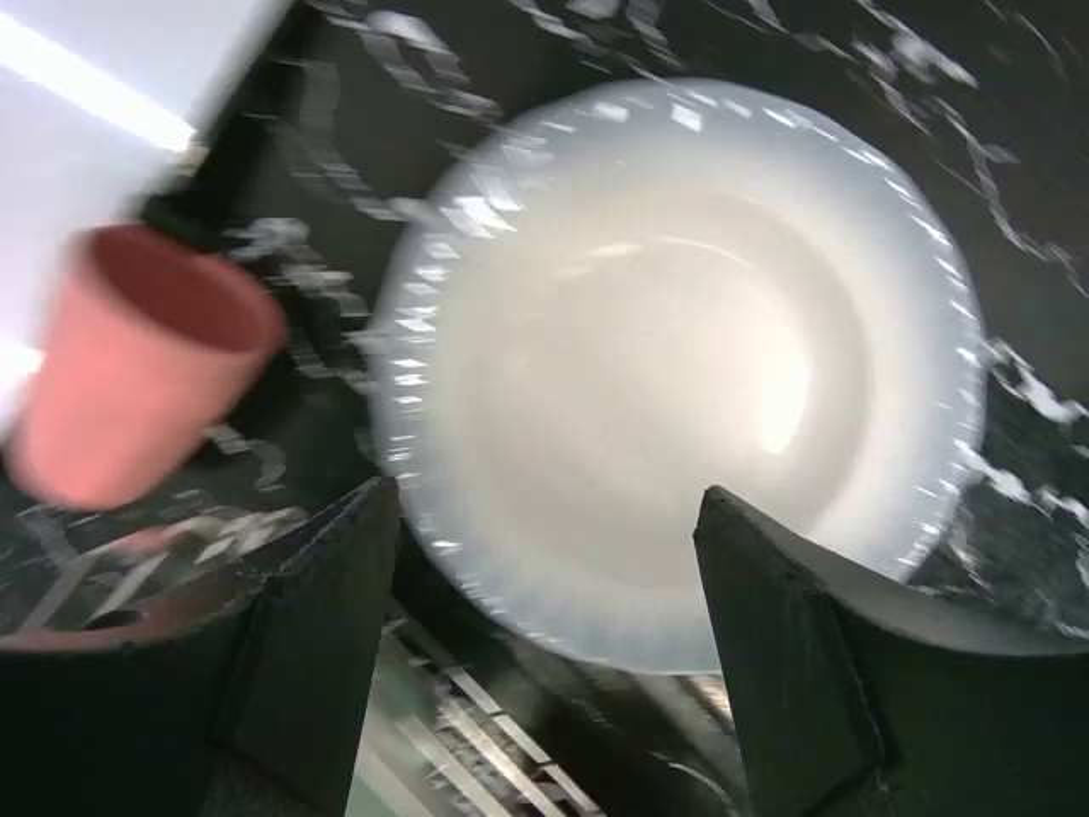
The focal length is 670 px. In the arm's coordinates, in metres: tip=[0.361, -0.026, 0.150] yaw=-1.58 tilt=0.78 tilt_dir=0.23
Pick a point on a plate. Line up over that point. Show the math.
Plate: at (681, 359)
Where the gripper would land: (618, 429)
Error right in the picture ≈ 0.025 m
Error up in the picture ≈ 0.027 m
Picture right, in the arm's axes = (cos(yaw), sin(yaw)) = (cos(-1.58), sin(-1.58)) = (-0.009, -1.000)
Picture up, in the arm's axes = (-sin(yaw), cos(yaw)) = (1.000, -0.009)
Move = error right · picture right + error up · picture up = 0.025 · (-0.009, -1.000) + 0.027 · (1.000, -0.009) = (0.027, -0.025) m
Goal = tip + move = (0.361, -0.026) + (0.027, -0.025) = (0.388, -0.051) m
Distance to move = √(0.027² + (-0.025)²) = 0.037 m
Already lined up (within 0.02 m)? 0.037 ≥ 0.02, so no
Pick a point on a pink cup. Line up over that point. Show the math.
Pink cup: at (136, 366)
Where the gripper would land: (618, 429)
Error right in the picture ≈ -0.166 m
Error up in the picture ≈ 0.027 m
Picture right, in the arm's axes = (cos(yaw), sin(yaw)) = (cos(-1.58), sin(-1.58)) = (-0.009, -1.000)
Picture up, in the arm's axes = (-sin(yaw), cos(yaw)) = (1.000, -0.009)
Move = error right · picture right + error up · picture up = -0.166 · (-0.009, -1.000) + 0.027 · (1.000, -0.009) = (0.028, 0.166) m
Goal = tip + move = (0.361, -0.026) + (0.028, 0.166) = (0.389, 0.140) m
Distance to move = √(0.028² + 0.166²) = 0.168 m
Already lined up (within 0.02 m)? 0.168 ≥ 0.02, so no
